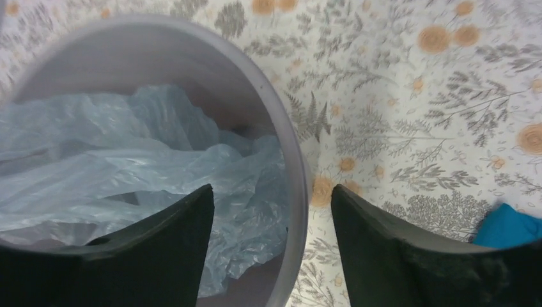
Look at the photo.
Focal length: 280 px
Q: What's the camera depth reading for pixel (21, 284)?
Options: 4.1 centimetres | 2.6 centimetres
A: 4.1 centimetres
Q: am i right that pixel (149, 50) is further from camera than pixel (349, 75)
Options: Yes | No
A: No
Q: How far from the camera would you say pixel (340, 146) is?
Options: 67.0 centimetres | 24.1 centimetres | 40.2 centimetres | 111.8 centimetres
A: 40.2 centimetres
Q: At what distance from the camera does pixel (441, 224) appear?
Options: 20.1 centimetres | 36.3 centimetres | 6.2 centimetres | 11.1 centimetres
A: 36.3 centimetres
